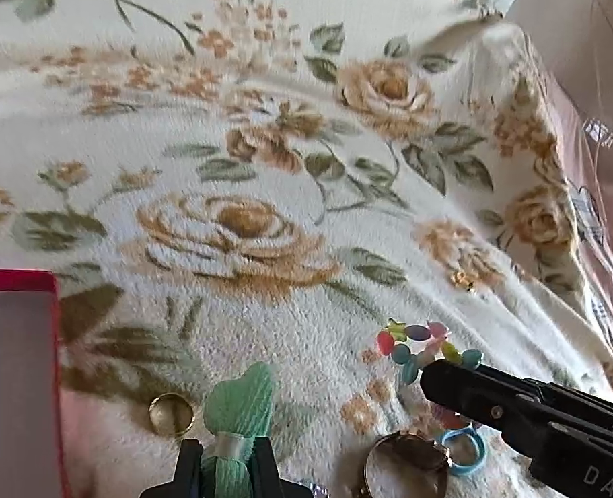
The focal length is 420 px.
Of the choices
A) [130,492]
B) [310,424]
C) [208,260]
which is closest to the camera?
[130,492]

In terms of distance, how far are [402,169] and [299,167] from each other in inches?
7.59

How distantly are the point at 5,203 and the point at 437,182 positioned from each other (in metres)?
0.543

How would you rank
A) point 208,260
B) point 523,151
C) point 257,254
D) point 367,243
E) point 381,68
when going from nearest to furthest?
point 208,260, point 257,254, point 367,243, point 381,68, point 523,151

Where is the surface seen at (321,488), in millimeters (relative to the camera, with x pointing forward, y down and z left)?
(182, 117, -11)

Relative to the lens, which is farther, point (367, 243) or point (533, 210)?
point (533, 210)

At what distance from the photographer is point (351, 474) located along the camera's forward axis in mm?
197

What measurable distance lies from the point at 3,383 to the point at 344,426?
0.183 metres

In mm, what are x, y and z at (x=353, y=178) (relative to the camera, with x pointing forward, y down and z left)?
(463, -81, -54)

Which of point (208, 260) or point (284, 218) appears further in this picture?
point (284, 218)

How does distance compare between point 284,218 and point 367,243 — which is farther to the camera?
point 367,243

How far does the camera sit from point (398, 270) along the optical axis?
1.174 feet

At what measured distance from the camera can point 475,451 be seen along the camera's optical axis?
241mm

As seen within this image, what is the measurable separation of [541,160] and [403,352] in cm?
61.6

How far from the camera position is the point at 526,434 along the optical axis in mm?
123

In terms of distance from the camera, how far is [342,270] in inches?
12.61

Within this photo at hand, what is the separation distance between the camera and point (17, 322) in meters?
0.173

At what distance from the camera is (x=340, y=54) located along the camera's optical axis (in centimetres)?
53.3

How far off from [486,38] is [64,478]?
2.748 ft

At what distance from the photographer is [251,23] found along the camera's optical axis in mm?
446

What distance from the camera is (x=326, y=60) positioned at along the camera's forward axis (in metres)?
0.521

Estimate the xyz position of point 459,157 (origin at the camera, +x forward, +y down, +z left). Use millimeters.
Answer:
(625, -154, -247)

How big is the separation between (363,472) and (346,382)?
58 mm
